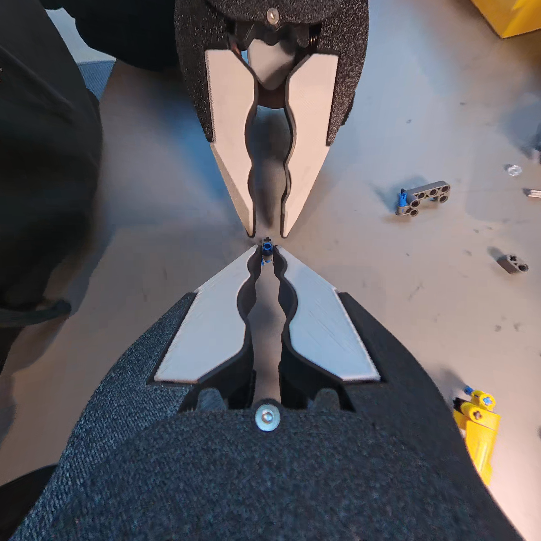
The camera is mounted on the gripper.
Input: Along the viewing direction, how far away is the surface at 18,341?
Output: Approximately 0.182 metres
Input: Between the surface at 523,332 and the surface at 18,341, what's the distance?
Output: Approximately 0.371 metres
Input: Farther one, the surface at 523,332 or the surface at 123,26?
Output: The surface at 123,26
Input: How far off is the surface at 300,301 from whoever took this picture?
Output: Approximately 0.091 metres
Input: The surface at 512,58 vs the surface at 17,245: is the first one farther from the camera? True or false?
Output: True
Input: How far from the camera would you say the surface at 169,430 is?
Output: Approximately 0.049 metres
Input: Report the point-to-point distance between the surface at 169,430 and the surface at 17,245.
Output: Approximately 0.190 metres
